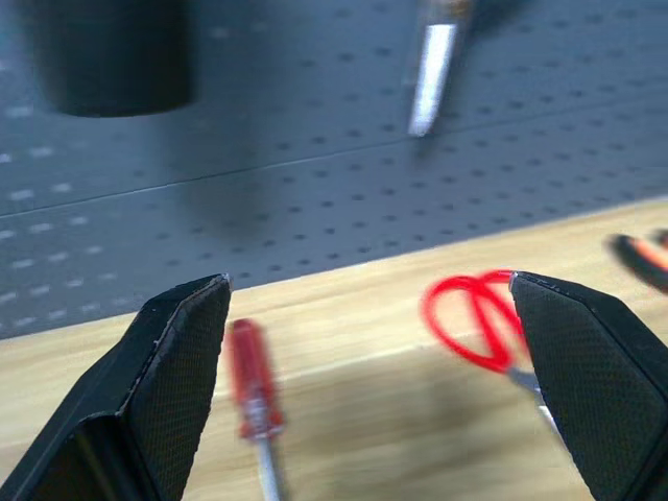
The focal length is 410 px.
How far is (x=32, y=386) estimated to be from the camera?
28.6cm

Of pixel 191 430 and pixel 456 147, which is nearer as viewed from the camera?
pixel 191 430

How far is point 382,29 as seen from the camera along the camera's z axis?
249 millimetres

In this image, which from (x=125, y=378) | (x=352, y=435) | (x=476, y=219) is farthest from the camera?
(x=476, y=219)

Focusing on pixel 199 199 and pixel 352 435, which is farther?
pixel 199 199

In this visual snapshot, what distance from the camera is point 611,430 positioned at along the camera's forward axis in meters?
0.067

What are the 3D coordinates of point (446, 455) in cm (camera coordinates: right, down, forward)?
(6.1, 10.9, 21.8)

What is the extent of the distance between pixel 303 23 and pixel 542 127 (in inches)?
7.60

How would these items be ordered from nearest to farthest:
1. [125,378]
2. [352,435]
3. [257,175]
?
[125,378]
[352,435]
[257,175]

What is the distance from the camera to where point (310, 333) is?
0.298 m

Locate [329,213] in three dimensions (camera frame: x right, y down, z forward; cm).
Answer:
(-0.2, -3.0, 31.5)

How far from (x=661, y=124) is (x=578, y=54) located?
110 mm

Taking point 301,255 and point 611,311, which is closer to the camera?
point 611,311

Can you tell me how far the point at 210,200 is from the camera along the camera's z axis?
294 mm

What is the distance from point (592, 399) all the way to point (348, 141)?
240mm

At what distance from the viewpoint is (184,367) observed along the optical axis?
0.246 ft

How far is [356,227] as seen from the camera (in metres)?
0.327

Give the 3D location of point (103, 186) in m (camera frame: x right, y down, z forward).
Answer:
(-0.153, -0.045, 0.275)

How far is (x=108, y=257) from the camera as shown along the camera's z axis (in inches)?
11.99

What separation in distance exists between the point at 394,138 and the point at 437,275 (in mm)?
115

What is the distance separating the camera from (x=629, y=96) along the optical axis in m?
0.307

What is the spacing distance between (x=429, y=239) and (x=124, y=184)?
23.7cm
